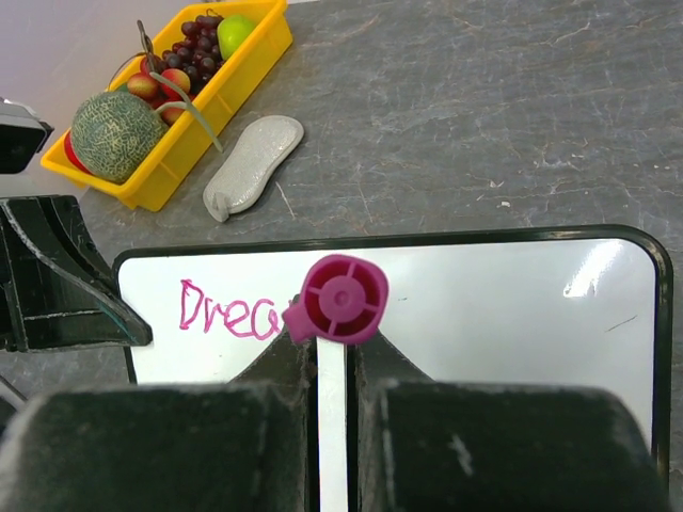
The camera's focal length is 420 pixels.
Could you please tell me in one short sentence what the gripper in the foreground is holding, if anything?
It is holding a marker with a white body and a magenta end.
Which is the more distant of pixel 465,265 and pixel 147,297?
pixel 147,297
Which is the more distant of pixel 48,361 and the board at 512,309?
pixel 48,361
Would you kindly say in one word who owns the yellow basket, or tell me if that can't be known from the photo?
Unknown
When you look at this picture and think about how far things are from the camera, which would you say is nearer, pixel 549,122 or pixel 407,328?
pixel 407,328
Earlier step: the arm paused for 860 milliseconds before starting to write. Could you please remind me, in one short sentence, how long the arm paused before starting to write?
The arm paused for 860 milliseconds.
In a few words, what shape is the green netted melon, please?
Round, like a ball
